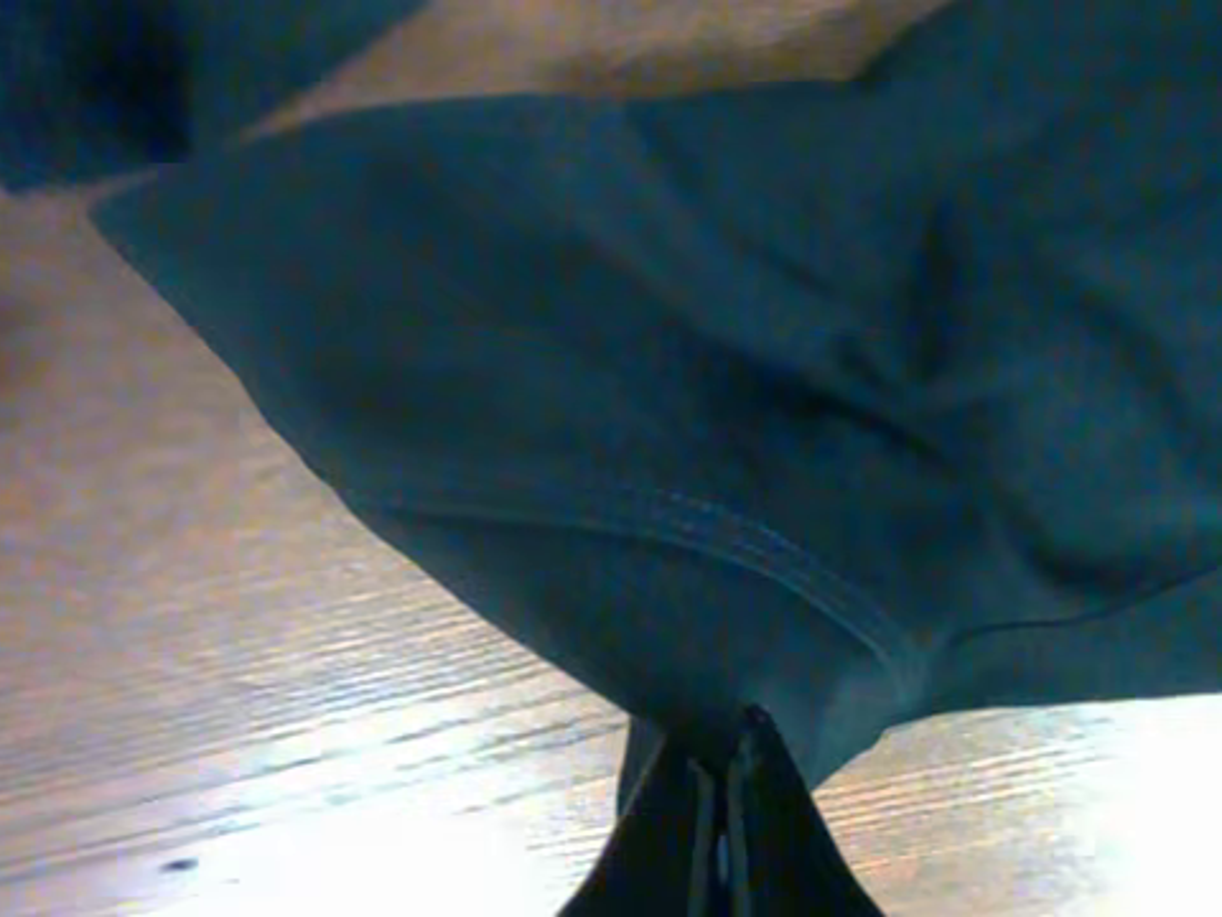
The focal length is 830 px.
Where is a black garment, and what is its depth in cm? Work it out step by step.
Pixel: (963, 383)
Opposite edges: (814, 84), (931, 715)
Apparent size = sqrt((931 - 814)**2 + (715 - 84)**2) = 642 px
Actual size ~ 13.2 cm
Depth = focal length * actual size / apparent size = 830 * 13.2 / 642 = 17.1 cm
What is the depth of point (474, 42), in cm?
15.9
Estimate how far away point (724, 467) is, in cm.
17.2
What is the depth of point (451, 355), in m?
0.17
